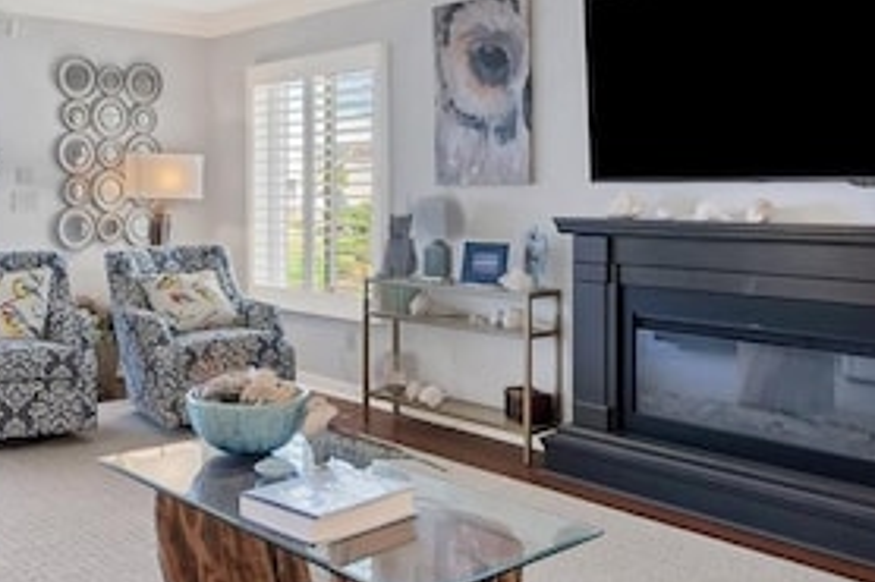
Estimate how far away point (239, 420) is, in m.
2.62
